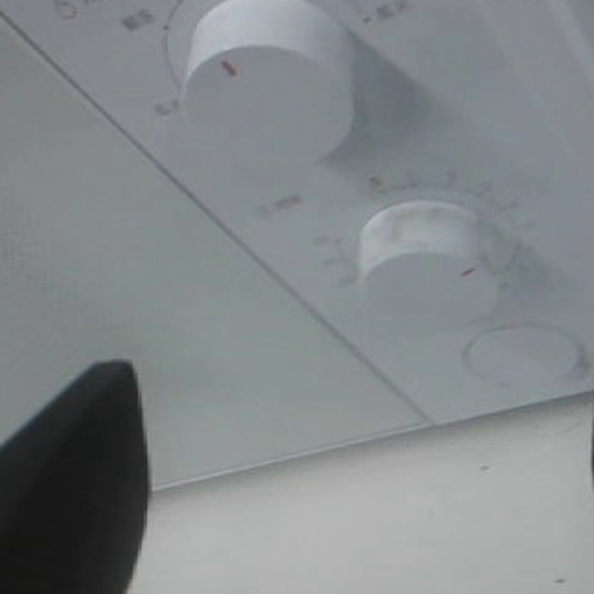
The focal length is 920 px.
Range to the round button at x=267, y=78 (inches)?
7.2 in
Verify: TCP axis passes within 0.6 in of the round button at x=267, y=78.
No
